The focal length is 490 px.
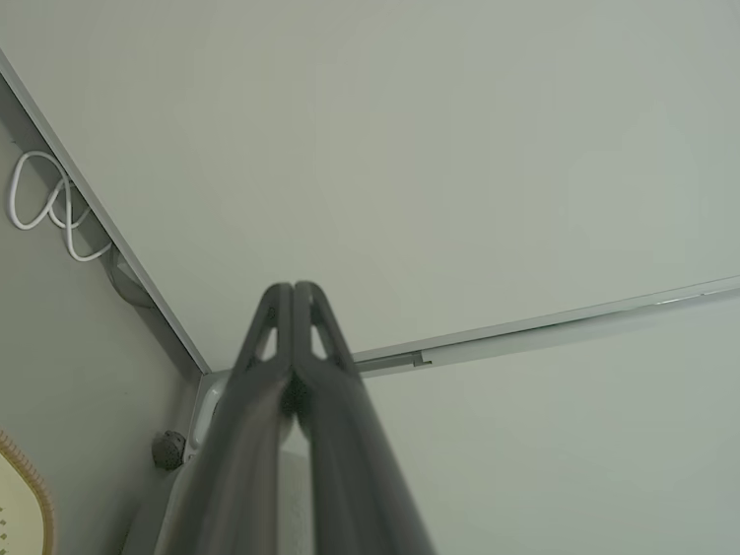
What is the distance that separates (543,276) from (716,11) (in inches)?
16.10

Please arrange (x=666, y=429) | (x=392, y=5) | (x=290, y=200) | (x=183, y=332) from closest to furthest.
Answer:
(x=392, y=5) → (x=290, y=200) → (x=183, y=332) → (x=666, y=429)

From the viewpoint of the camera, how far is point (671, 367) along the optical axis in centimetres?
93.2

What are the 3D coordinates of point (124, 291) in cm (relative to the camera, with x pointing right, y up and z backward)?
(-43.6, -2.5, -81.3)

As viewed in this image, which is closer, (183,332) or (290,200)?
(290,200)

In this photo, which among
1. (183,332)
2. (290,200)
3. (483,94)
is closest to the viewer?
(483,94)

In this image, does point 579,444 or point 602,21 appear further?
point 579,444

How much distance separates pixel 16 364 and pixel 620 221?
87.3cm

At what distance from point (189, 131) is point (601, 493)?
1159 mm

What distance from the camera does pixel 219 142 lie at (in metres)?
0.653

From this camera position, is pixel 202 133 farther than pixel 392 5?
Yes

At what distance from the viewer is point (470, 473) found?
1119 mm

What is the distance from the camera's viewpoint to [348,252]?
77.6cm

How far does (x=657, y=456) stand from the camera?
1080 millimetres

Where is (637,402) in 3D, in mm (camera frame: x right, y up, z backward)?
(508, -239, -984)

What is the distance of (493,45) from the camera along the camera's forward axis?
1.986 feet

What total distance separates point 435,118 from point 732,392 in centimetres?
79.3

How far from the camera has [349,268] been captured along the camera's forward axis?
793mm

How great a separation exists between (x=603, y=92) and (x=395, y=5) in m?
0.294

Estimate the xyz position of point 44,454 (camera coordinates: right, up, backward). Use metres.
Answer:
(-0.417, -0.231, -0.572)

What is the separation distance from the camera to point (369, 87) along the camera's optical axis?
62.2cm

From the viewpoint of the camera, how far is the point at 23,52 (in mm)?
560

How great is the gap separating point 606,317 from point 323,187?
54.6 centimetres
